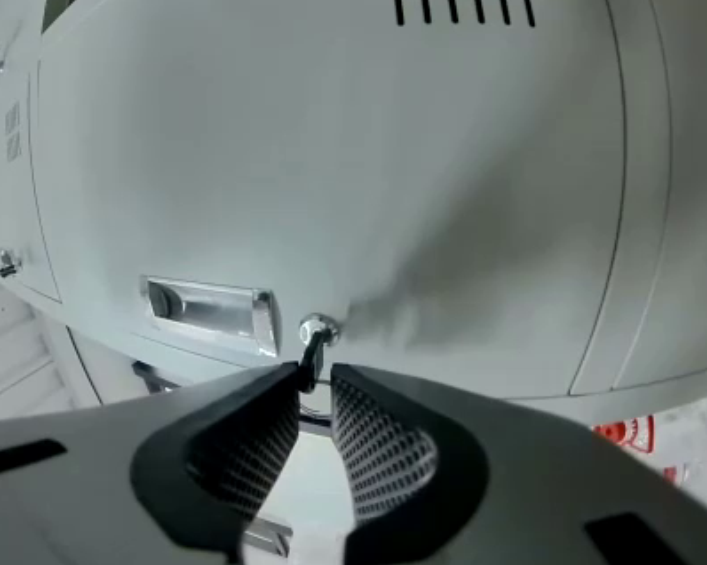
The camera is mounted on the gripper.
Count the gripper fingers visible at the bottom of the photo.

There are two gripper fingers.

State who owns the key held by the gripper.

Can't tell from the photo

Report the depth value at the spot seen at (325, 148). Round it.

Looks like 10 cm.

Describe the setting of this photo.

In front of pale metal lockers or cabinets

